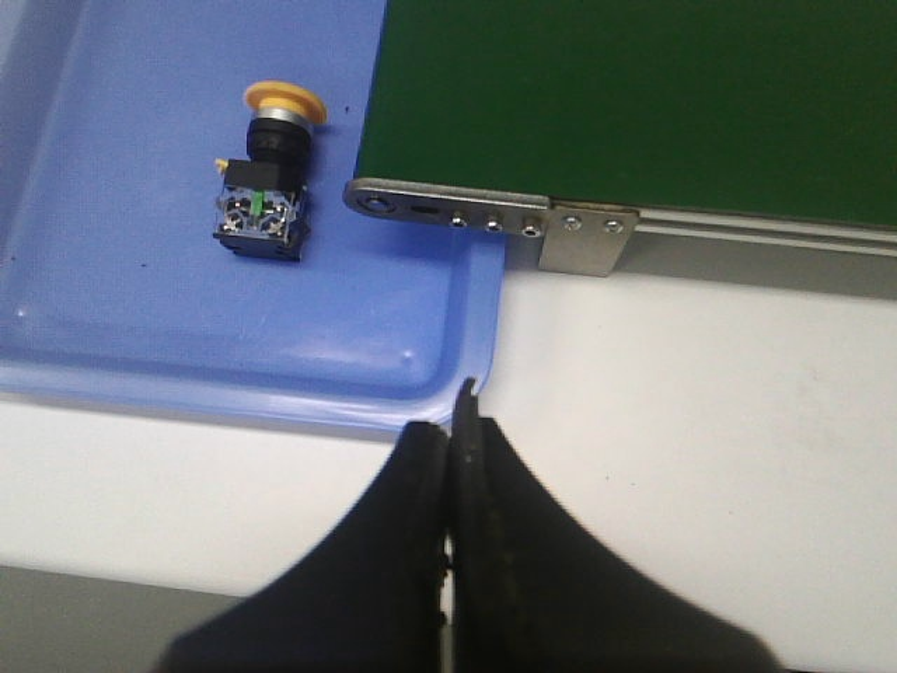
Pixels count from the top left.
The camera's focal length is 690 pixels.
How far to the side of the end effector does the blue tray near (170, 338) lie? Answer: The lateral shift required before the jaws line up with the blue tray near (170, 338) is 12.6cm to the left.
Is the robot's tool lined up with the button near (264, 181), allowing 4.9cm of error? Reply YES or NO. Answer: NO
What advance is still needed to bring the fingertips level with the button near (264, 181)? Answer: Along the gripper's pointing direction, the button near (264, 181) lies ahead of the fingertips by 21.5cm.
What's the fingertip-to-target distance if the target is the metal end bracket near (491, 219)? Answer: Distance from the fingertips to the metal end bracket near (491, 219): 16.7cm.
How far in the gripper's pointing direction does the blue tray near (170, 338) lie beyond the fingertips? Answer: Counting only the direction the gripper points, the blue tray near (170, 338) is ahead of the jaw tips by 20.2cm.
